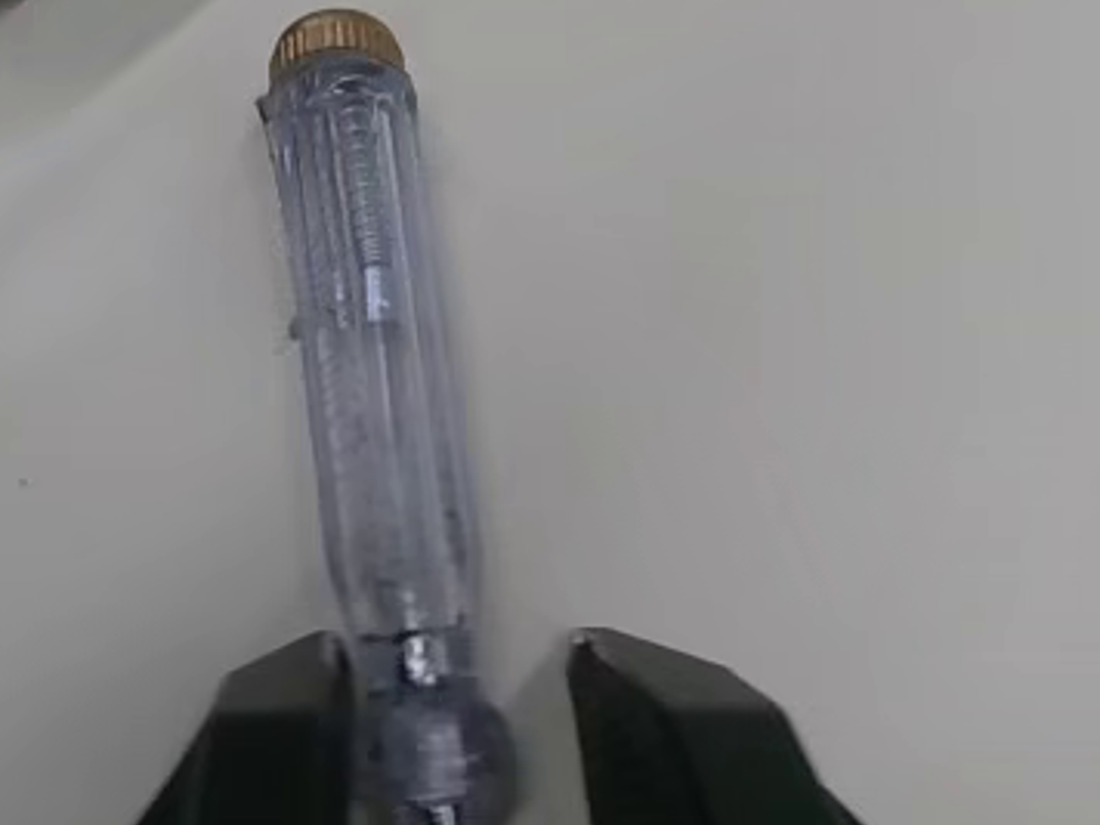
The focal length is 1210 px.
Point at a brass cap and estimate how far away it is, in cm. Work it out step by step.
Pixel: (338, 29)
Endpoints: (277, 48), (394, 37)
Span in the image = sqrt((394 - 277)^2 + (48 - 37)^2) = 118 px
Real span: about 1.0 cm
Distance = focal length * real span / span in the image = 1210 * 1.0 / 118 = 10.3 cm
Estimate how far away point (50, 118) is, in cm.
11.7
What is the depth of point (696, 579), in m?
0.11
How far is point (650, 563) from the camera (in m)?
0.11
